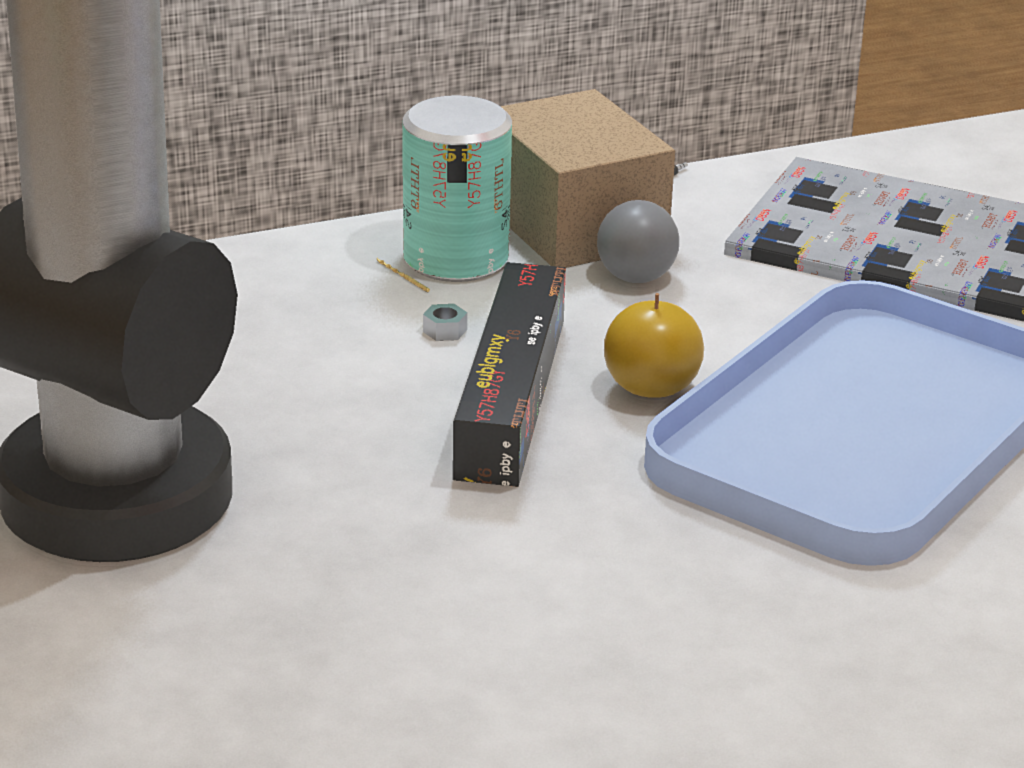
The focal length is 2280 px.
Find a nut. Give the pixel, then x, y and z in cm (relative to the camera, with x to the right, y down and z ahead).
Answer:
(444,322), at (-4.4, -4.0, 149.1)

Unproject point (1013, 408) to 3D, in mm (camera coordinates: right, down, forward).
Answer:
(315, 15, 1434)

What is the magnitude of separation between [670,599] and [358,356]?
0.321m

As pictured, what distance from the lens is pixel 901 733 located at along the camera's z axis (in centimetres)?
116.1

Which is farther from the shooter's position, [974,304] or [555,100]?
[555,100]

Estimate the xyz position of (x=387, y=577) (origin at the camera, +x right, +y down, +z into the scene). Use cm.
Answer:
(-6.9, 10.8, 126.8)

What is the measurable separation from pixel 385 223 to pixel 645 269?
8.26 inches

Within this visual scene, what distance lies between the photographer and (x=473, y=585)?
4.144 feet

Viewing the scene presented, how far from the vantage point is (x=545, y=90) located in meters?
2.052

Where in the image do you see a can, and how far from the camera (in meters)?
(456, 188), 1.528 meters

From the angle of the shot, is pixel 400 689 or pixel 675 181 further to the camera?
pixel 675 181

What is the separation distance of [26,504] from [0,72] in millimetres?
676

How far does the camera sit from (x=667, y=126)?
212.1cm

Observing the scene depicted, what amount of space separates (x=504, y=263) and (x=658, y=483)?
28.6 centimetres

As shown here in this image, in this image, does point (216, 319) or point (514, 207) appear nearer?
point (216, 319)

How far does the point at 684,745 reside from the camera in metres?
1.149

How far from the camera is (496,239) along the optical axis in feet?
5.125

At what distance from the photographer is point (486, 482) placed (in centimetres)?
135.0

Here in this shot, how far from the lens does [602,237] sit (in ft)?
5.092
